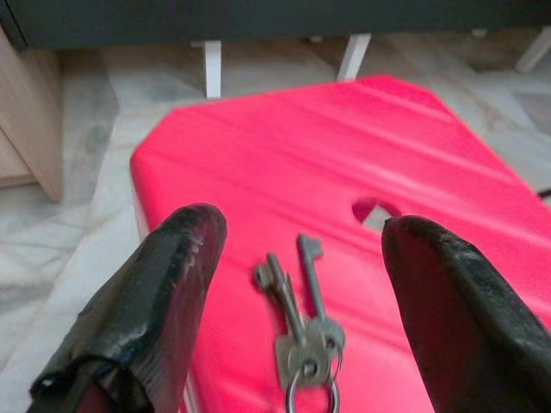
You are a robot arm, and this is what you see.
- What's farther from the viewpoint: the spot at pixel (263, 142) or the spot at pixel (26, 162)?
[A] the spot at pixel (263, 142)
[B] the spot at pixel (26, 162)
- B
- Quick check: how far is the spot at pixel (26, 162) from the spot at pixel (289, 133)?
[A] 52.8 cm
[B] 13.9 cm
[C] 27.1 cm
- A
- Estimate depth: the spot at pixel (422, 355).
[A] 1.7 cm
[B] 3.7 cm
[C] 16.4 cm
[D] 7.8 cm
- D
- Let me know the depth of the spot at pixel (332, 383).
[A] 24.2 cm
[B] 15.1 cm
- B
